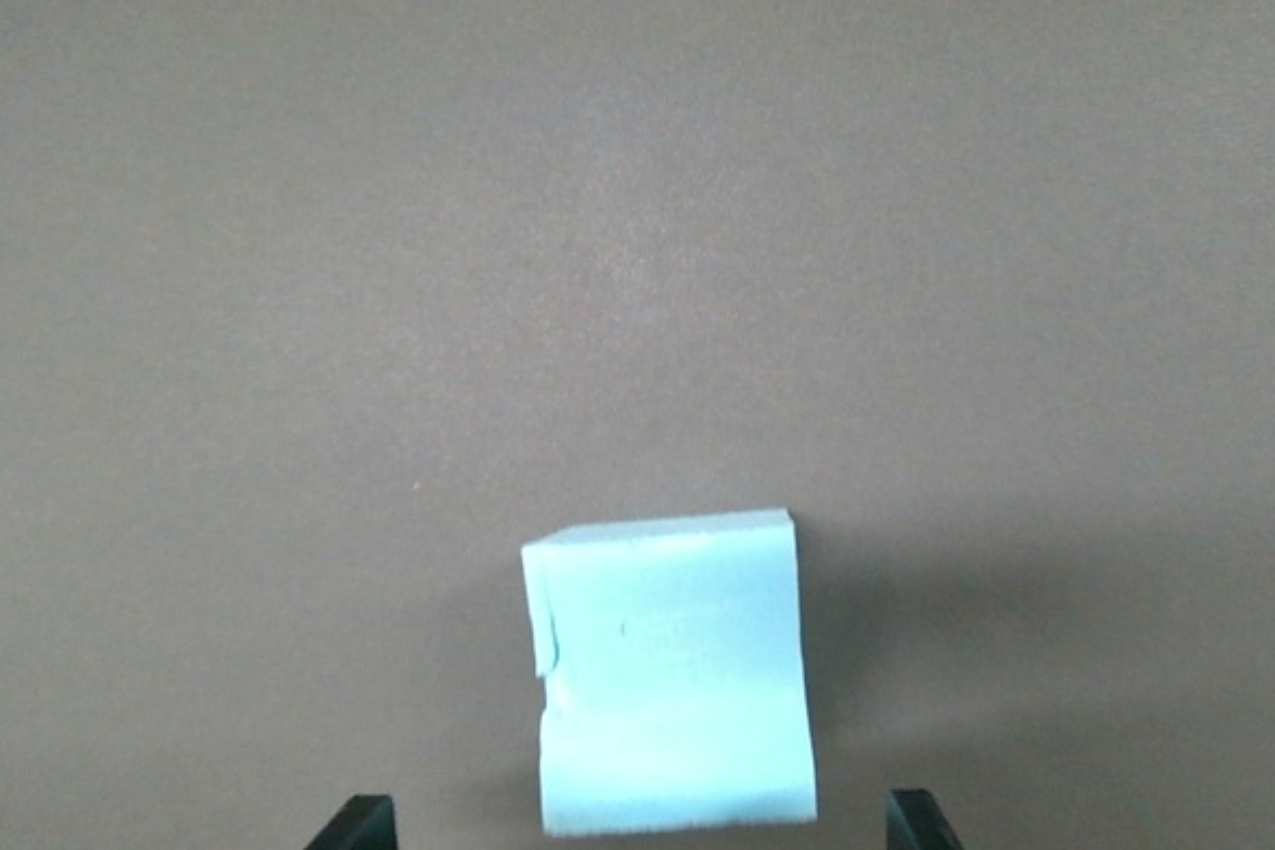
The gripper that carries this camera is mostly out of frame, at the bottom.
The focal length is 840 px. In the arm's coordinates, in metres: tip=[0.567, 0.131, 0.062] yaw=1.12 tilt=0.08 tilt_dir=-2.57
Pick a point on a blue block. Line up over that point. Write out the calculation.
Blue block: pixel (673, 675)
Spot straight below the gripper: (648, 839)
Error right in the image ≈ 0.005 m
Error up in the image ≈ 0.033 m
Image right, in the arm's axes = (cos(yaw), sin(yaw)) = (cos(1.12), sin(1.12)) = (0.436, 0.900)
Image up, in the arm's axes = (-sin(yaw), cos(yaw)) = (-0.900, 0.436)
Move = error right × image right + error up × image up = 0.005 × (0.436, 0.900) + 0.033 × (-0.900, 0.436) = (-0.028, 0.019) m
New position = tip + move = (0.567, 0.131) + (-0.028, 0.019) = (0.539, 0.150) m
Length of the move = √((-0.028)² + 0.019²) = 0.034 m
Lined up before moving (within 0.02 m)? 0.034 ≥ 0.02, so no
